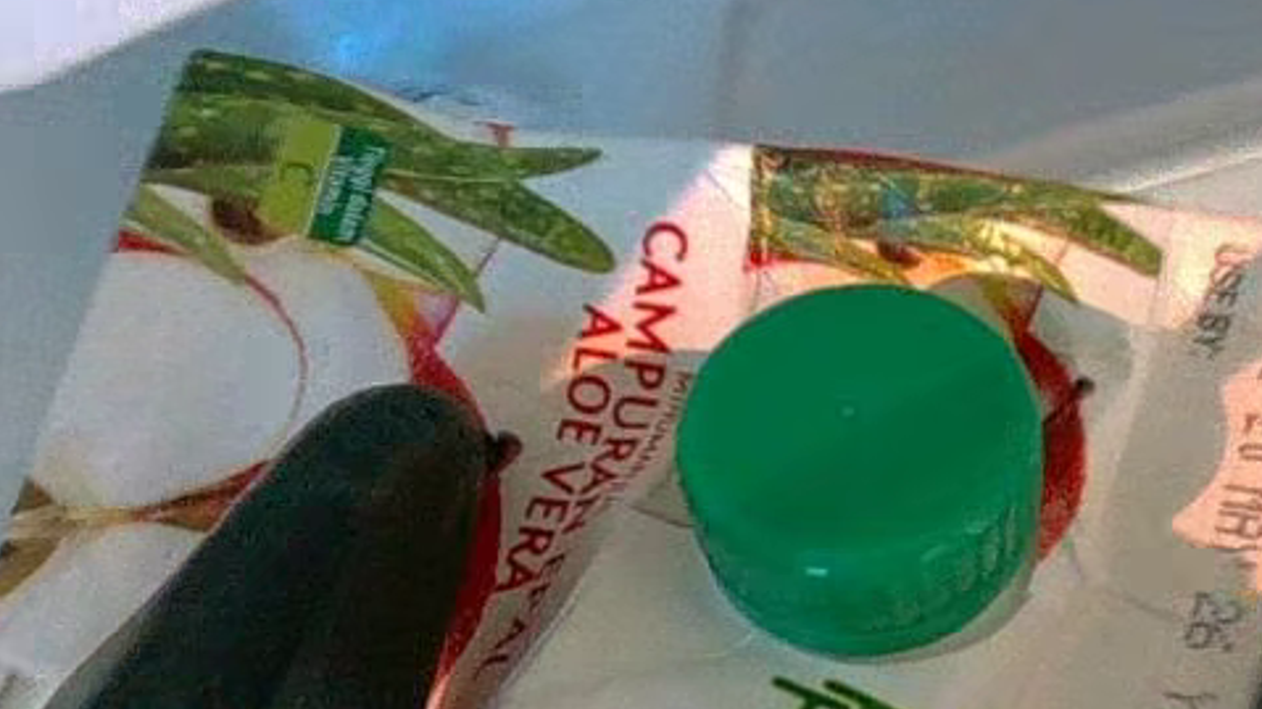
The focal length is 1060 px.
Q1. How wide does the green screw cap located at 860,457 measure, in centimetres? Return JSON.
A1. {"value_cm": 2.4}

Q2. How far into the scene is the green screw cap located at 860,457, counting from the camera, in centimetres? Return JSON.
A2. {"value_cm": 7.3}

